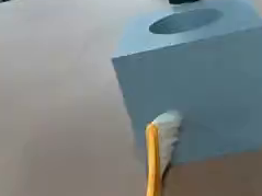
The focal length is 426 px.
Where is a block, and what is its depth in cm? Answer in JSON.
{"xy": [198, 76], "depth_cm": 24.5}
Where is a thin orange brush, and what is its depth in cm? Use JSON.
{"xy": [150, 186], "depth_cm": 16.2}
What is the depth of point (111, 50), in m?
0.56
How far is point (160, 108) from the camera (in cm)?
25.5
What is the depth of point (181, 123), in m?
0.26
